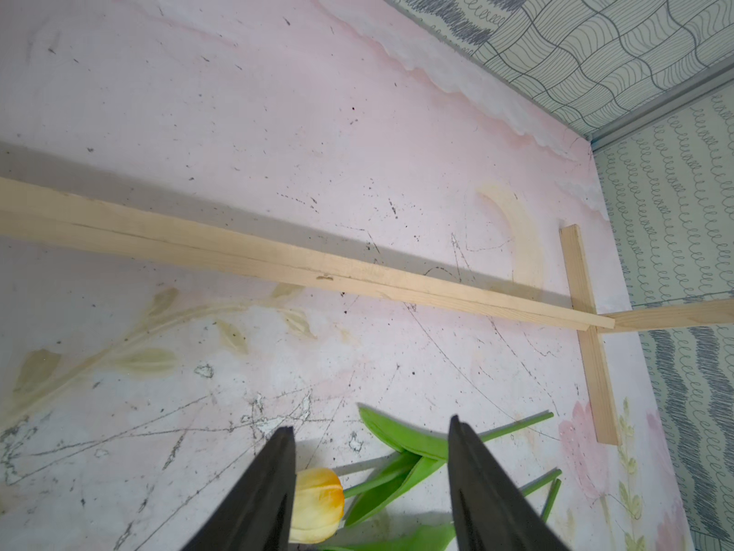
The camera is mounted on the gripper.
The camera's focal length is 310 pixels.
What is the direct line distance between the yellow tulip at [318, 501] and pixel [714, 20]?
=> about 75.9 cm
Depth estimate for the yellow tulip at [318, 501], please.
=> about 17.3 cm
camera to pixel [348, 193] distance pls
=> about 26.9 cm
closer one? pixel [714, 20] / pixel [714, 70]
=> pixel [714, 20]
farther from camera: pixel [75, 466] or pixel [584, 465]?
=> pixel [584, 465]
Pixel [601, 303] closer than pixel [194, 293]?
=> no
What's the 3D distance pixel [75, 466] to pixel [601, 303]?
=> about 60.8 cm
